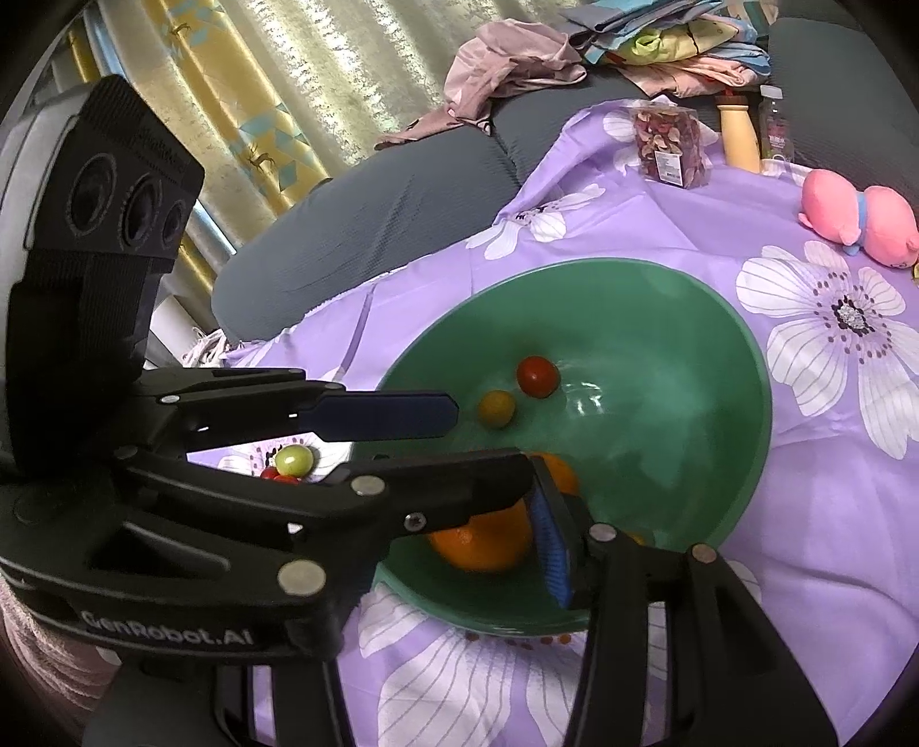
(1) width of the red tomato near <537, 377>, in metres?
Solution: Just about 0.031 m.
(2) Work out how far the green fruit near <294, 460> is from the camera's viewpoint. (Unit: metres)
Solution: Roughly 0.293 m from the viewpoint.
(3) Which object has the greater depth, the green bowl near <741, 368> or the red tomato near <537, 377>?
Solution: the red tomato
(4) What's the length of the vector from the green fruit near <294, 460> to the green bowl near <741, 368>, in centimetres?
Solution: About 33.5 cm, straight-line.
